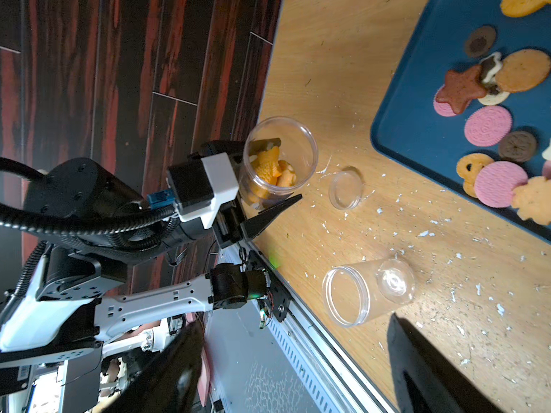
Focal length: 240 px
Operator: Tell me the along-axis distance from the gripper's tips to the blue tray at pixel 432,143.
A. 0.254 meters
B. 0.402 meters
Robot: A
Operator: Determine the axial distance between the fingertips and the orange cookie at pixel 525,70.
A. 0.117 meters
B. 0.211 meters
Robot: B
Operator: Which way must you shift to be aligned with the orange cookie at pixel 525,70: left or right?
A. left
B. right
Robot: B
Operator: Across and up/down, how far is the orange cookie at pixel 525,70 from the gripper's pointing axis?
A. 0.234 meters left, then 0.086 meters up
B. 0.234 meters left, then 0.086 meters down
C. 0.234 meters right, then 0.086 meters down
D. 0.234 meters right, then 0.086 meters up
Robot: D
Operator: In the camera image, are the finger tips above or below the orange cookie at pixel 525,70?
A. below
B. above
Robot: A
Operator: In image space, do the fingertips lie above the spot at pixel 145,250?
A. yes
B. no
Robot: B
